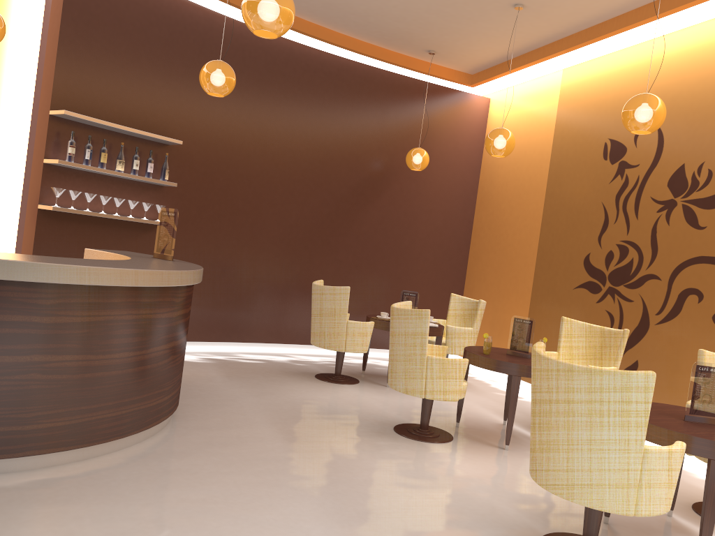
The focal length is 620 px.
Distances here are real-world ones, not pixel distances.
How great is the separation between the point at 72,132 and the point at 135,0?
5.10 ft

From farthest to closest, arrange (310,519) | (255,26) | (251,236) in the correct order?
(251,236) → (255,26) → (310,519)

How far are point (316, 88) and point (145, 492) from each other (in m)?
5.70

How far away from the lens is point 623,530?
350 centimetres

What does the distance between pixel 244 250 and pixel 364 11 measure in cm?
302

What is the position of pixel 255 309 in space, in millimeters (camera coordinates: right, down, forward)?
(-1238, 506, 7546)

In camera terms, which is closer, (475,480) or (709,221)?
(475,480)

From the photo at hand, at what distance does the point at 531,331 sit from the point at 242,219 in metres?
3.72

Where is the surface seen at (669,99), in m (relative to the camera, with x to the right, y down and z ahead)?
(2.98, -1.61, 5.92)

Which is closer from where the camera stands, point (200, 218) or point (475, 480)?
point (475, 480)

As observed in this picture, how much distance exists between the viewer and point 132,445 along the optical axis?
3803 mm

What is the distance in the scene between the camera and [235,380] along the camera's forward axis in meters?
5.89

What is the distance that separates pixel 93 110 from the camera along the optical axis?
601 cm

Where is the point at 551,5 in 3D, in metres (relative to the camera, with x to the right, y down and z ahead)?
(1.89, -2.56, 6.02)

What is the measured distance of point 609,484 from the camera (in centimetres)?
277

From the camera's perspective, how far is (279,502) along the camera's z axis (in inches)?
128

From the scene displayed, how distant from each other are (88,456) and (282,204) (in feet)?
14.9

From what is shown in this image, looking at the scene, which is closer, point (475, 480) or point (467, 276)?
point (475, 480)

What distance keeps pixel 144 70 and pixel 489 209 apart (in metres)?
4.72

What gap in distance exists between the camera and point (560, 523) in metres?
3.49

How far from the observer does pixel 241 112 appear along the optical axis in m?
7.19

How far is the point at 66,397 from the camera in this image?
331 centimetres

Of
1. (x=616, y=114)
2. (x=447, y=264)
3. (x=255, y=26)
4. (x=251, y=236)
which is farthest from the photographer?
(x=447, y=264)
